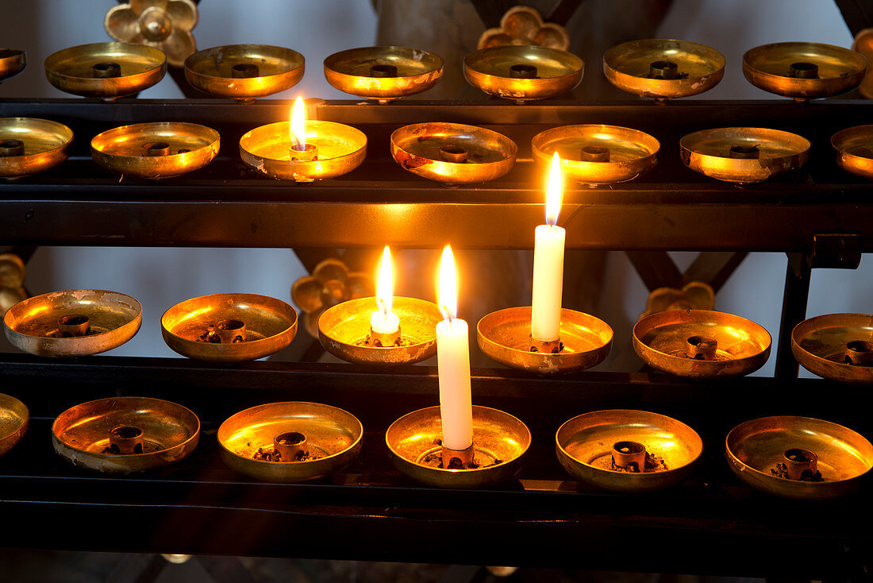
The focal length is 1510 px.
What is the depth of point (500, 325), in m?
1.083
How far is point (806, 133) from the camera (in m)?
1.143
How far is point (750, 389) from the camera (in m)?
1.017
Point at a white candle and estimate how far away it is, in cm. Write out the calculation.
Location: (452, 362)
Endpoints: (447, 245), (459, 449)
Size in the image = √((459 − 447)² + (449 − 245)²) = 204 px
Physical size ≈ 12.4 cm
Distance = focal length × physical size / size in the image = 1510 × 12.4 / 204 = 91.8 cm
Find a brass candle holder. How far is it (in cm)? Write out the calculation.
Location: (124, 434)
Endpoints: (51, 437), (198, 432)
Size in the image = √((198 − 51)² + (437 − 432)²) = 147 px
Physical size ≈ 9.9 cm
Distance = focal length × physical size / size in the image = 1510 × 9.9 / 147 = 101.7 cm
